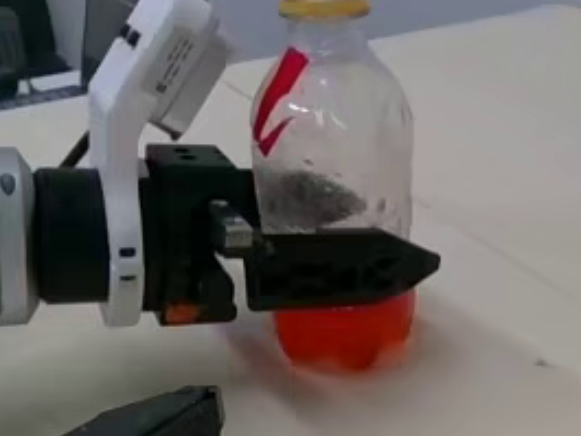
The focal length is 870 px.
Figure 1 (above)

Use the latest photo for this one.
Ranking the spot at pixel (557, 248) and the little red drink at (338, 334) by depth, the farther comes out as the spot at pixel (557, 248).
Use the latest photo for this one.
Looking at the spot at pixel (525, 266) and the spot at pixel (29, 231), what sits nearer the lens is the spot at pixel (29, 231).
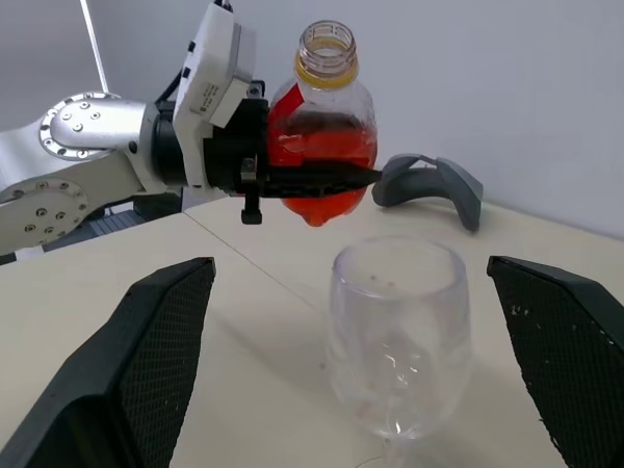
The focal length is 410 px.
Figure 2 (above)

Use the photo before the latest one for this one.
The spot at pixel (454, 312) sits 396 mm from the camera.
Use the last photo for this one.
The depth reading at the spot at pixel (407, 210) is 671 mm.
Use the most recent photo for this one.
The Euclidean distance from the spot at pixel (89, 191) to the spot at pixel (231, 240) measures 358 mm.
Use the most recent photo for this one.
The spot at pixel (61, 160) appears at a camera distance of 237 mm.
